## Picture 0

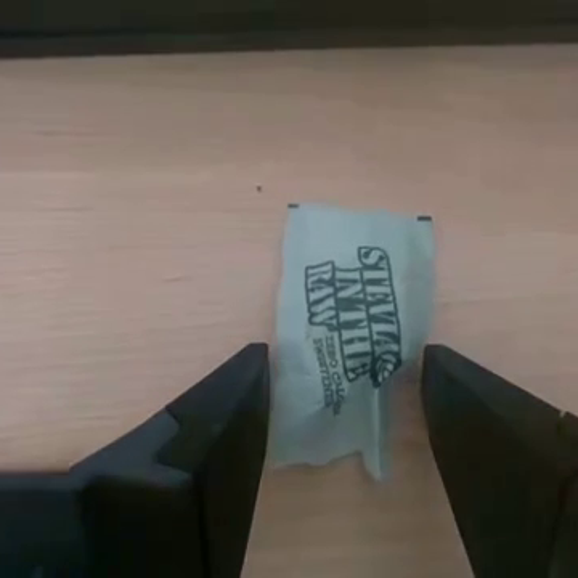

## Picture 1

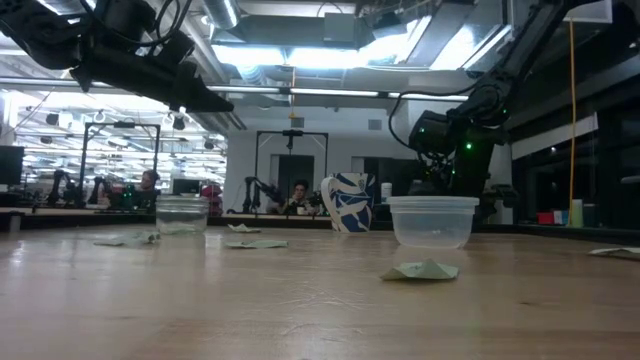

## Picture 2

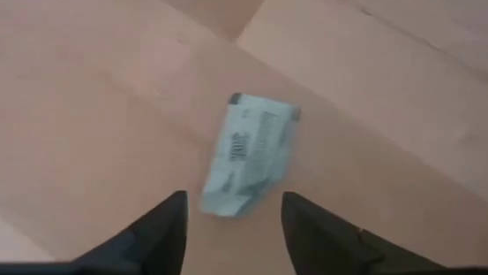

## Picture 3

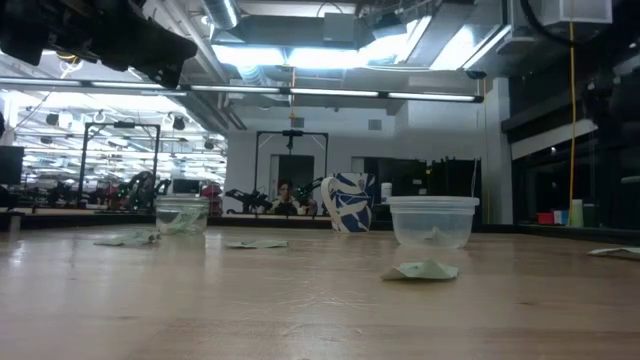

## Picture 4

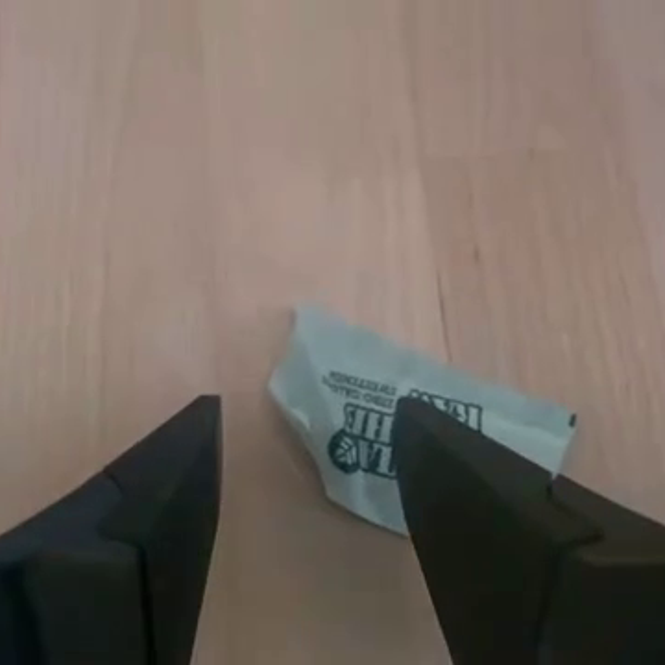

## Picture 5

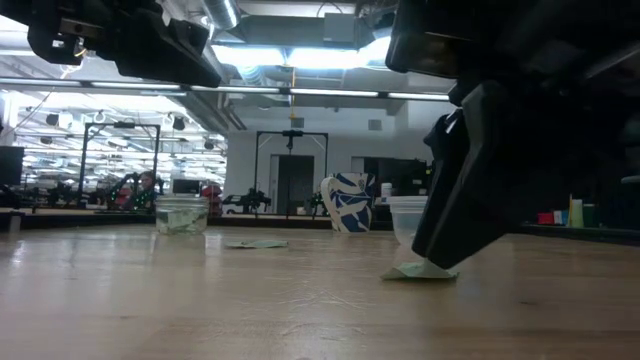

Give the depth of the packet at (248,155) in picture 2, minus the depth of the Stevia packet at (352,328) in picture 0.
1 inch.
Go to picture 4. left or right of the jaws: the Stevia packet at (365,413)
Right.
